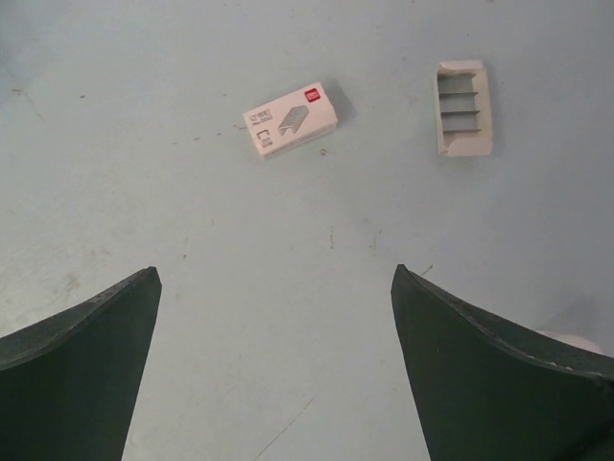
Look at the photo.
* **camera-to-white box located at column 294, row 119 distance (cm):** 26.2
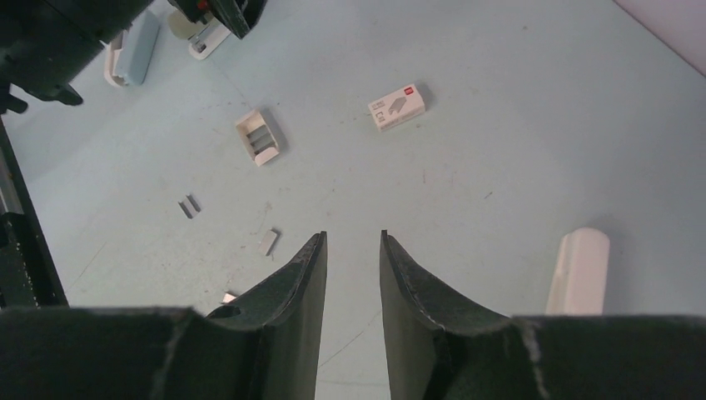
* **camera-to-small white box located at column 400, row 106 distance (cm):** 38.0
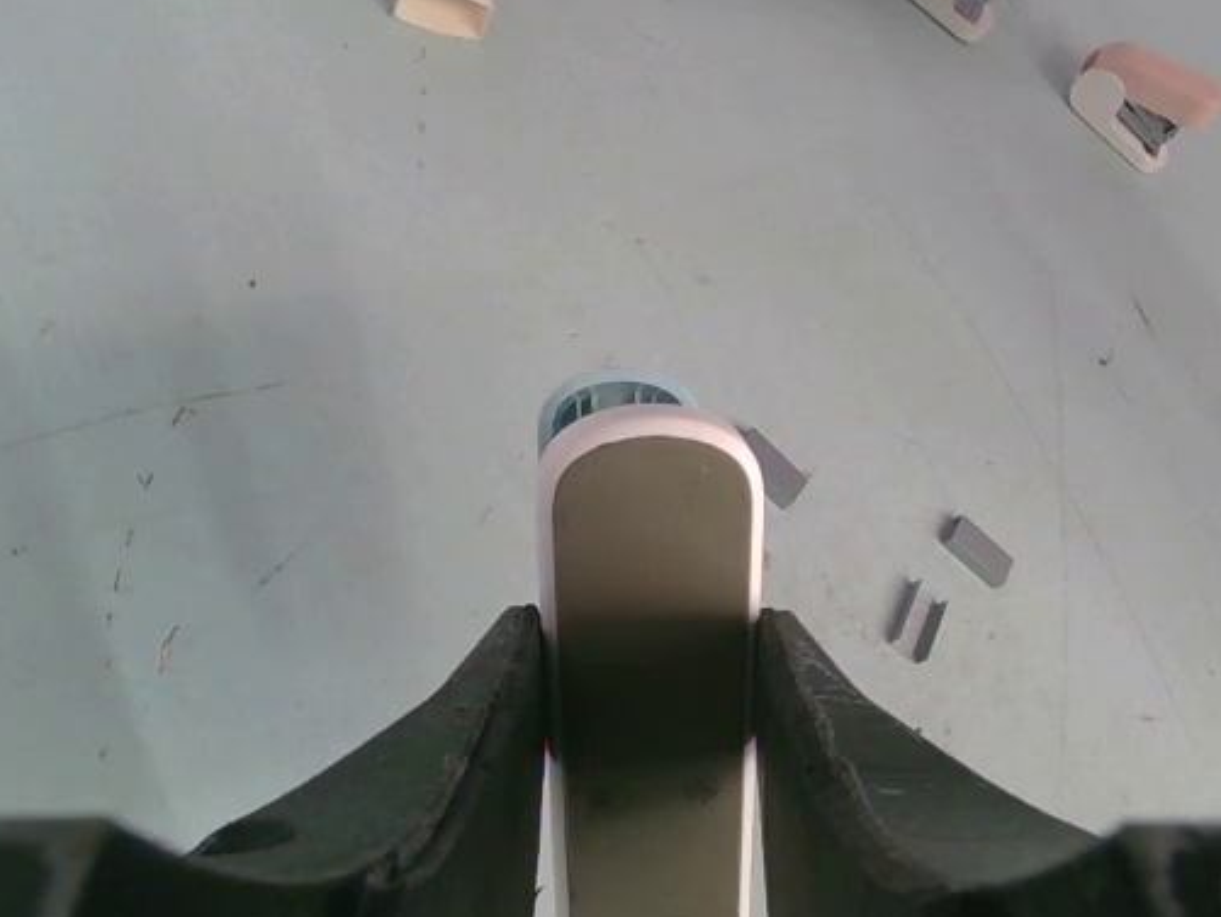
* **camera-to-pink stapler distance (cm):** 50.7
